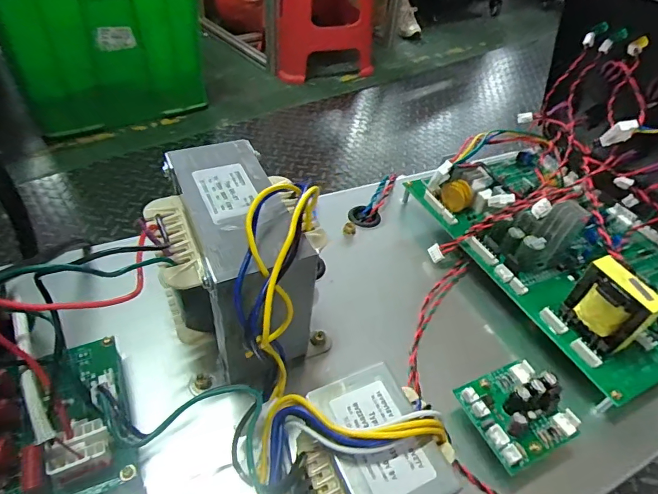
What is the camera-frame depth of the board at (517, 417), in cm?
24.6
